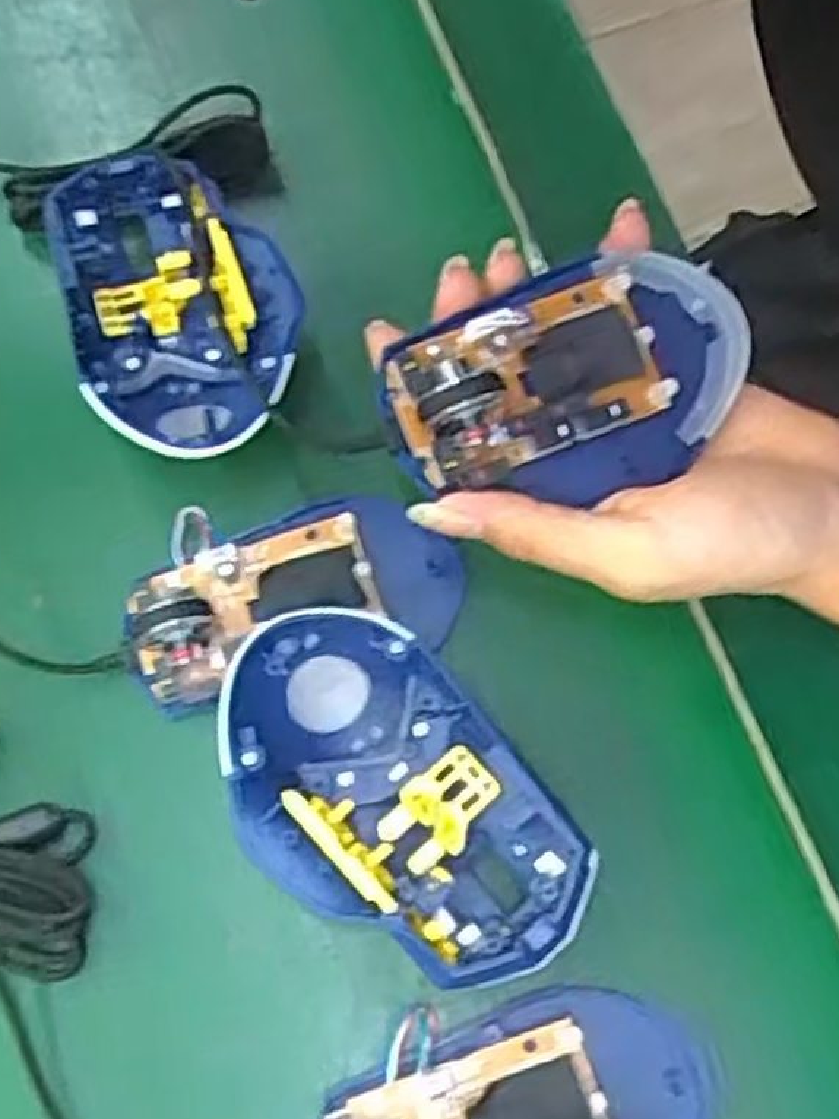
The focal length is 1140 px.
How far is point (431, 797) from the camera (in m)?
0.321
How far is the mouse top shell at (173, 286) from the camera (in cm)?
39.4
